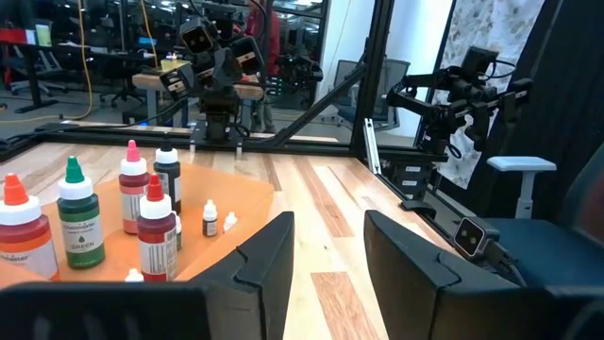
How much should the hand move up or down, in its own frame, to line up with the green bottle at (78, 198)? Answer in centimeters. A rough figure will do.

Down: 7 centimeters

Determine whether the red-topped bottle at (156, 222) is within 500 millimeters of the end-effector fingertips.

Yep

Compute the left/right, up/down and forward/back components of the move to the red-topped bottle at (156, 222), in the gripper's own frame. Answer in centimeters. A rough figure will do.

Left: 15 centimeters, down: 8 centimeters and forward: 15 centimeters

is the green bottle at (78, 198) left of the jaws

Yep

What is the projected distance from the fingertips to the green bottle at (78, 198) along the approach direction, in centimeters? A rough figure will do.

18 centimeters

